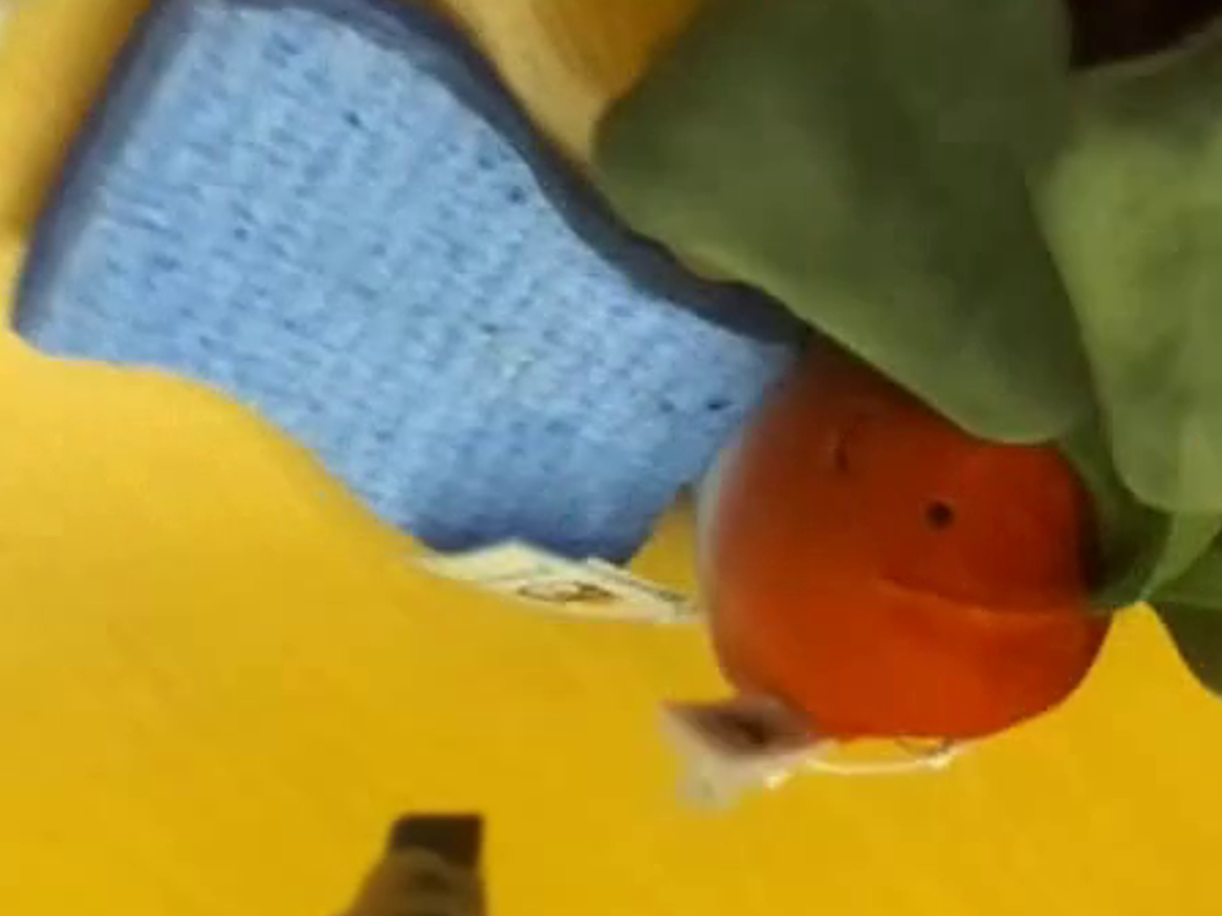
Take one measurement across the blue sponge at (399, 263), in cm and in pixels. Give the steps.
Actual span ≈ 11.4 cm
Opposite edges: (94, 99), (729, 441)
Span in the image = √((729 - 94)² + (441 - 99)²) = 721 px
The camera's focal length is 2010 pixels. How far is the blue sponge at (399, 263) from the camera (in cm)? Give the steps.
Distance = focal length · actual span / span in the image = 2010 · 11.4 / 721 = 31.8 cm
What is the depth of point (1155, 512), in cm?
28.1
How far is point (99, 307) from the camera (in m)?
0.295
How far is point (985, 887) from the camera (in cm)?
45.7
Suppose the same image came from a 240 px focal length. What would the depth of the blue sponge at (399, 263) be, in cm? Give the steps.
Distance = focal length · actual span / span in the image = 240 · 11.4 / 721 = 3.8 cm
